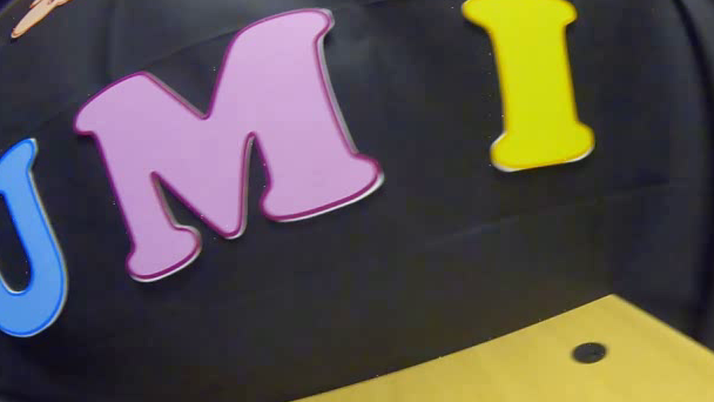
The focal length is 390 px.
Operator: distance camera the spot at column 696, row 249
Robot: 44.5 centimetres.
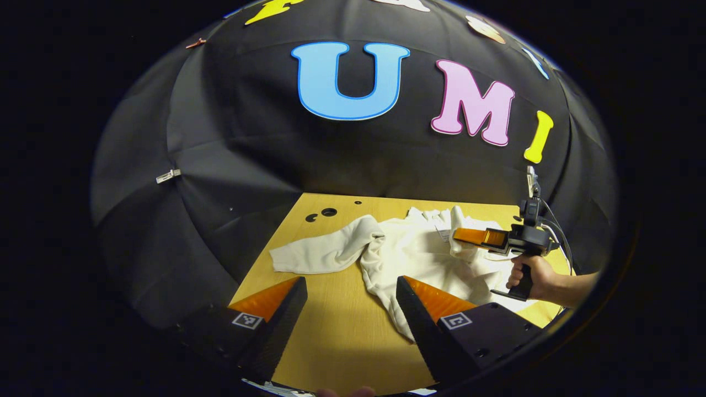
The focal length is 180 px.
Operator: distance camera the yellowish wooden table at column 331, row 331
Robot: 23.6 centimetres.
